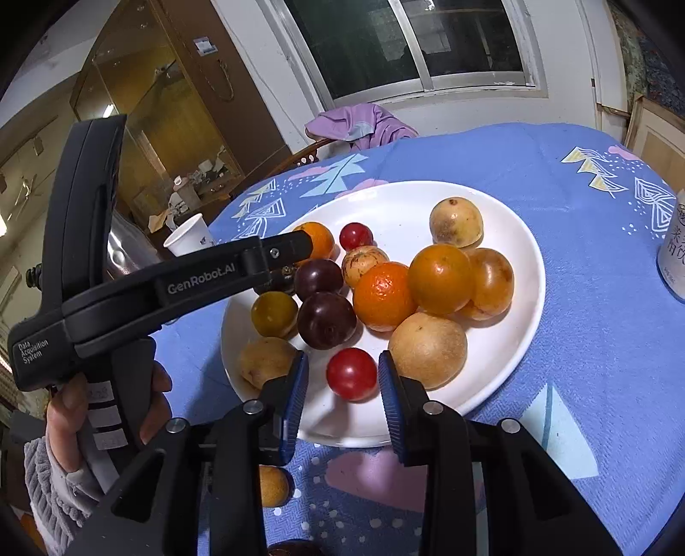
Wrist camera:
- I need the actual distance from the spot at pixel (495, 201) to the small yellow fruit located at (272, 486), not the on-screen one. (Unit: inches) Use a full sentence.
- The distance separating the spot at pixel (495, 201) and the small yellow fruit located at (272, 486) is roughly 10.3 in.
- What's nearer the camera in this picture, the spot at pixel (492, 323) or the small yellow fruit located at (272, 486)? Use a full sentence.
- Depth-wise, of the spot at pixel (492, 323) and the small yellow fruit located at (272, 486), the nearer is the small yellow fruit located at (272, 486).
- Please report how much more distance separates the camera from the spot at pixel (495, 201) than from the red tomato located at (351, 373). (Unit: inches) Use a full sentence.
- Measured from the camera, the spot at pixel (495, 201) sits behind the red tomato located at (351, 373) by 1.9 in.
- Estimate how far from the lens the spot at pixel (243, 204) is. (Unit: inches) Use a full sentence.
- As far as I can tell, the spot at pixel (243, 204) is 20.0 in from the camera.
